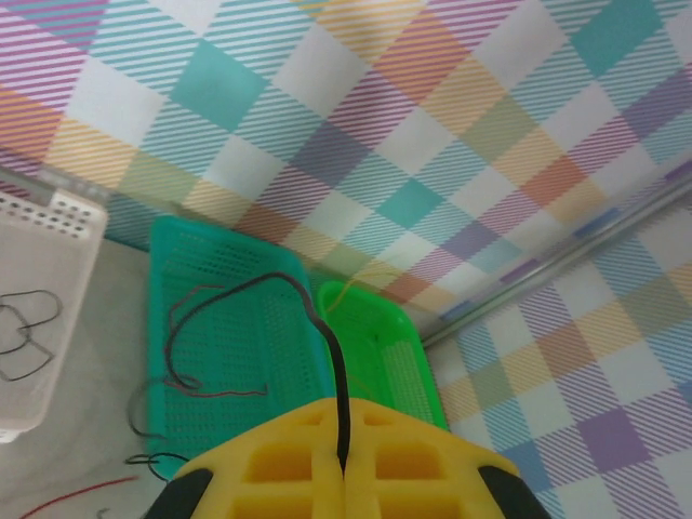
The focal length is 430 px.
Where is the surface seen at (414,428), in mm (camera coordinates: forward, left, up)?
(75, -13, -30)

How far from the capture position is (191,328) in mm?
637

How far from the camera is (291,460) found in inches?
2.83

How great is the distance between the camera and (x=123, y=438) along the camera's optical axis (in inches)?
19.56

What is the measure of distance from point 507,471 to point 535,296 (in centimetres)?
94.5

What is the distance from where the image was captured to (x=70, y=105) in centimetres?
49.1

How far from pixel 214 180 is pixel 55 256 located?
0.761ft

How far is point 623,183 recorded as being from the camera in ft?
2.458

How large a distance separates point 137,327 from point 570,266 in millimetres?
812

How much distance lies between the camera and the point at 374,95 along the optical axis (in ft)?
1.781

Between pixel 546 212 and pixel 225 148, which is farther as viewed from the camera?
pixel 546 212

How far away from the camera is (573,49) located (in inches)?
21.07

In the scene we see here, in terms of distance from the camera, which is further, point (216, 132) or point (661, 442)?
point (661, 442)

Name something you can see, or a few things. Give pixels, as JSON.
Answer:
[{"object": "black cable", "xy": [337, 374]}]

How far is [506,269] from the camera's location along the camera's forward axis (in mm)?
904

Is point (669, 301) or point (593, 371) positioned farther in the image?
point (593, 371)

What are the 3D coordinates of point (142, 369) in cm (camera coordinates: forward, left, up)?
(55.8, 26.1, -14.3)

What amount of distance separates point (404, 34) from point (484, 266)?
1.746 ft
